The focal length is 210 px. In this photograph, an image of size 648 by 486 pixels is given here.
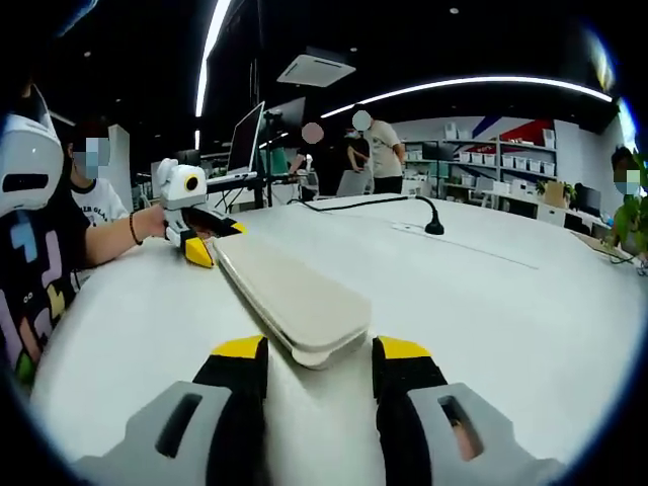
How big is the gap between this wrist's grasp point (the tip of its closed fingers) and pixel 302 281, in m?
0.047

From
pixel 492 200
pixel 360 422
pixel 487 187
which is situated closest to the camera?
pixel 360 422

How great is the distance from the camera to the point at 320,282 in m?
0.155

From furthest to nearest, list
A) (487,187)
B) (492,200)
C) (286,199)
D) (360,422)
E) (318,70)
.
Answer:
1. (487,187)
2. (492,200)
3. (318,70)
4. (286,199)
5. (360,422)

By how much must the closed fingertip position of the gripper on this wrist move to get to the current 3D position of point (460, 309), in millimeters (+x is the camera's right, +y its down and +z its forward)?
(107, 1, 20)

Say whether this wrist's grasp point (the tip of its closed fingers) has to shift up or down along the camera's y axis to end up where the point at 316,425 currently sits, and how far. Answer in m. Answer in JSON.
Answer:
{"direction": "down", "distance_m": 0.032}

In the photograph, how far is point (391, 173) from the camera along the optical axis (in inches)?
76.21

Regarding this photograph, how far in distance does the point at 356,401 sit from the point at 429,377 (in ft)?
0.148

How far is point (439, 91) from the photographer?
3.252m

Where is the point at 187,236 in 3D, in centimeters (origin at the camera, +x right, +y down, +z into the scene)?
(-18.5, -0.9, 25.7)

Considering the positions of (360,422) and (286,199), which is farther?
(286,199)

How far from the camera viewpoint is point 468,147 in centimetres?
367.5

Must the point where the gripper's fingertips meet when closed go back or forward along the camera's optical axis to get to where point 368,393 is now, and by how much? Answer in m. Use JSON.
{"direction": "back", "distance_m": 0.037}

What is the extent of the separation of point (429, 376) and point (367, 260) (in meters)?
0.198

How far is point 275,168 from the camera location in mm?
1797

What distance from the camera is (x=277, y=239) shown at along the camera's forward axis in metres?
0.359

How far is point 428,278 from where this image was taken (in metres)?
0.203

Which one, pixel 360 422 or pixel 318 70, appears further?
pixel 318 70

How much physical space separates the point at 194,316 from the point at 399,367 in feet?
0.539

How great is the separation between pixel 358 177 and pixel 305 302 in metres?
2.406

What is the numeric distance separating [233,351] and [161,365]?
7.5 centimetres

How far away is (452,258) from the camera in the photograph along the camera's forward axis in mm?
245

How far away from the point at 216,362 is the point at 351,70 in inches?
146.73

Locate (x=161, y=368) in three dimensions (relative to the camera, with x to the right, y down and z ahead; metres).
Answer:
(-0.107, 0.084, 0.095)

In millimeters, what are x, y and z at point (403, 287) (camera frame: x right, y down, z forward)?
(80, 43, 193)

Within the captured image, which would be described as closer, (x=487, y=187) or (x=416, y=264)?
(x=416, y=264)

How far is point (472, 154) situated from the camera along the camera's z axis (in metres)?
3.619
